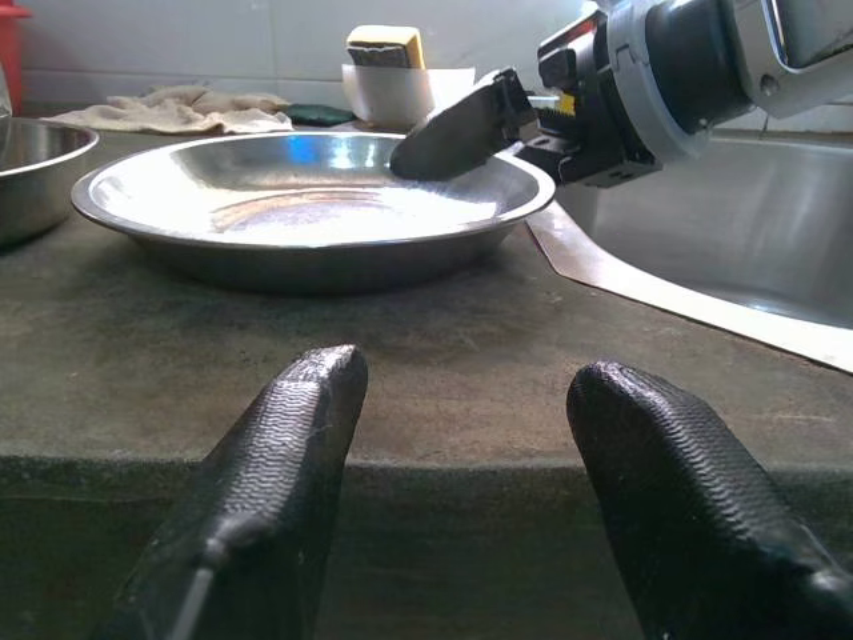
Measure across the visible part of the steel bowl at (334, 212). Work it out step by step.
Physical span ≈ 14.6 cm
Edges: (81, 212), (532, 212)
Apparent span = 532 - 81 = 451 px
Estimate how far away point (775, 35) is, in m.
0.165
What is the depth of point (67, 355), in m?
0.148
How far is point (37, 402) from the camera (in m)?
0.128
